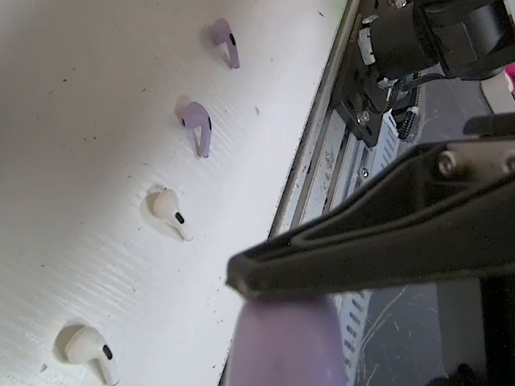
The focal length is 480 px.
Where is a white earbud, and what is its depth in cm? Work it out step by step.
Position in the image: (84, 347)
Endpoints: (70, 338), (115, 365)
Size in pixels = sqrt((115 - 70)^2 + (365 - 338)^2) = 52 px
Physical size: about 2.3 cm
Depth = focal length * physical size / size in pixels = 480 * 2.3 / 52 = 21.2 cm
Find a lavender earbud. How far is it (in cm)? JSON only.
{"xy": [222, 36], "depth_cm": 32.4}
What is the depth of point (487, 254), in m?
0.092
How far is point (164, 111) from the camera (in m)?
0.283
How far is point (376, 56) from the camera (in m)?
0.459
